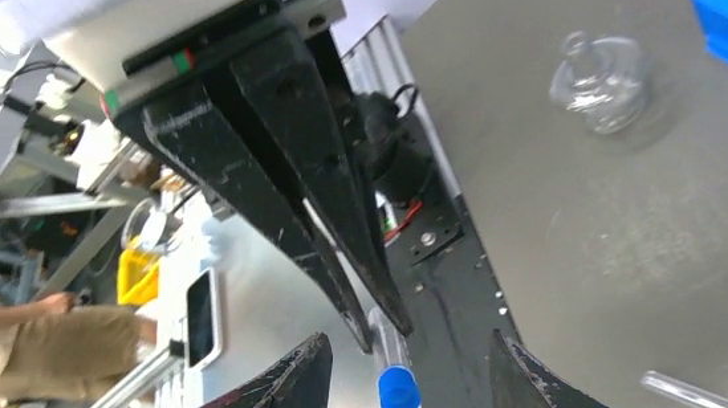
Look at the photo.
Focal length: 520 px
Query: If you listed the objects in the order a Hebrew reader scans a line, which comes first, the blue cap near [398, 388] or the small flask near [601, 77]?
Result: the small flask
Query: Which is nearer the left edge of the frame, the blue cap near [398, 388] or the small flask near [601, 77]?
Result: the blue cap
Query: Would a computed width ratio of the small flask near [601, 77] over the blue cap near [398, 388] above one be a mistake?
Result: no
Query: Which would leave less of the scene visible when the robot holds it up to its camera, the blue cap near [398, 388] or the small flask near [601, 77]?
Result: the small flask
